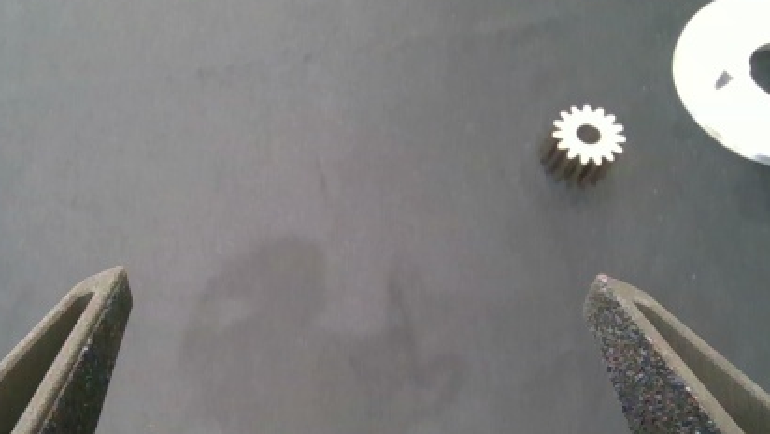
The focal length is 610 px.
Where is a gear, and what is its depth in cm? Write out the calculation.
Pixel: (584, 143)
Edges: (560, 178), (605, 111)
Size in pixels = √((605 - 560)² + (178 - 111)²) = 81 px
Physical size ≈ 4.7 cm
Depth = focal length · physical size / size in pixels = 610 · 4.7 / 81 = 35.4 cm
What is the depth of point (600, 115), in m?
0.367
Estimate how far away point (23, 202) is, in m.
0.382
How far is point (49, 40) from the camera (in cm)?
42.7
